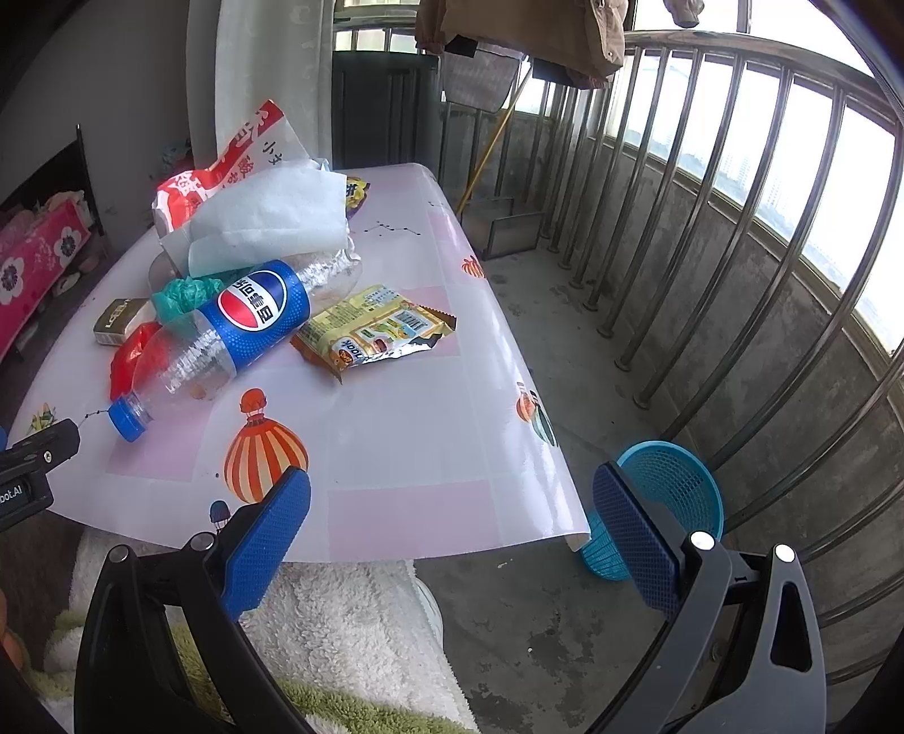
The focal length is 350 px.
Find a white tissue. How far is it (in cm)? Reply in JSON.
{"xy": [283, 210], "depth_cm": 23.7}
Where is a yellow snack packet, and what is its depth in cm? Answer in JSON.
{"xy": [374, 324], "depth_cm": 27.1}
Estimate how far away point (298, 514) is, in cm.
9.6
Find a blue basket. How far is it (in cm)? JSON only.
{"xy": [660, 470], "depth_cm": 54.8}
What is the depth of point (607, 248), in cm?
111.3
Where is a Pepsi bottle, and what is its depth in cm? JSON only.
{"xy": [186, 363], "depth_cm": 18.6}
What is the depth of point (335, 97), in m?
0.782
